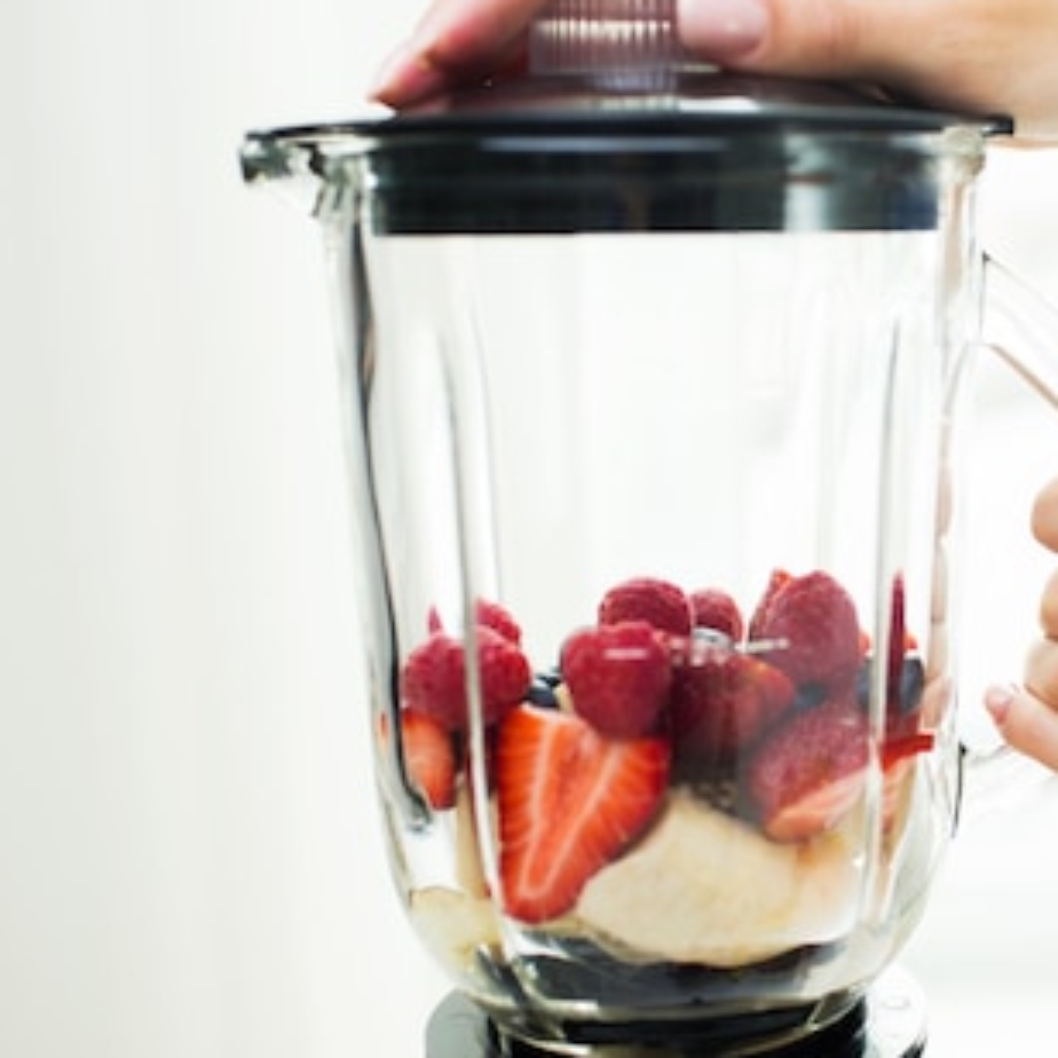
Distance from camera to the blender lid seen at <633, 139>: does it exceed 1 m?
No
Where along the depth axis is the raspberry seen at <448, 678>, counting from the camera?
0.697 m
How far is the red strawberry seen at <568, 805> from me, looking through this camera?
0.670 m
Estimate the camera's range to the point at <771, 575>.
0.724 m
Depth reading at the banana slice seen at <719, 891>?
0.679 m
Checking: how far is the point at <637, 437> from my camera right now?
0.707 m
